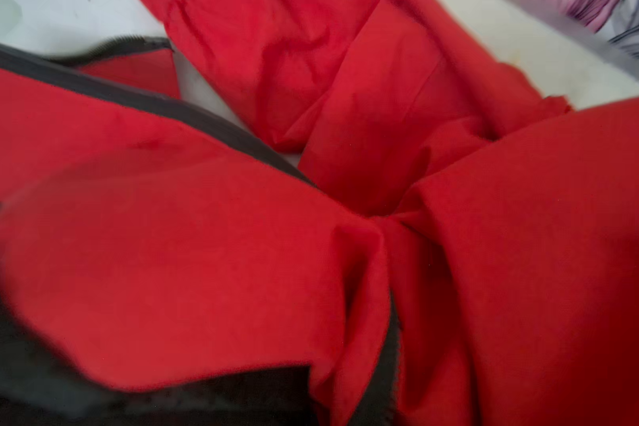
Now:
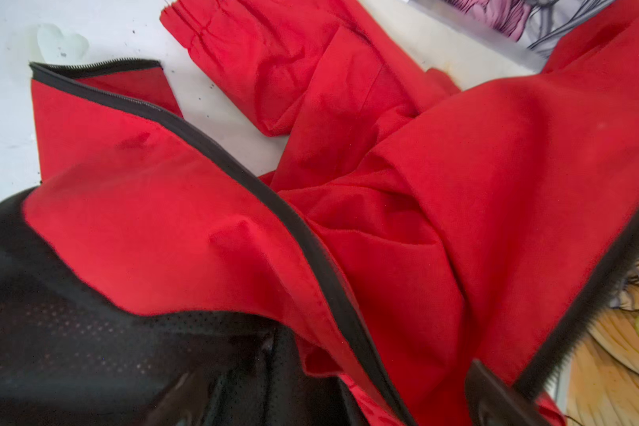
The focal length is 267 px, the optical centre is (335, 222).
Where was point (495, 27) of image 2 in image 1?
[570, 13]
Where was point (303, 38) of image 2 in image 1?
[328, 15]
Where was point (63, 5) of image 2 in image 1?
out of view
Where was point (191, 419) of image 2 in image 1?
on the gripper
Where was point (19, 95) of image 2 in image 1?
out of view
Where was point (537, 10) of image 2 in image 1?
out of view
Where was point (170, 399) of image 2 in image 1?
on the gripper
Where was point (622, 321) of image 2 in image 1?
out of view
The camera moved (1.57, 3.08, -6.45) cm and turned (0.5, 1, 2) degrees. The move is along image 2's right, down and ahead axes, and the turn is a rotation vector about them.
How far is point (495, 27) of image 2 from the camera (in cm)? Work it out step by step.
Same point in image 1: (570, 13)
Lens distortion: small, but non-square pixels can throw off triangulation
Depth ~ 31.8 cm
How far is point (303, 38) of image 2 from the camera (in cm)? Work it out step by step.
Same point in image 1: (328, 15)
Lens distortion: small, but non-square pixels can throw off triangulation
Depth ~ 22.4 cm
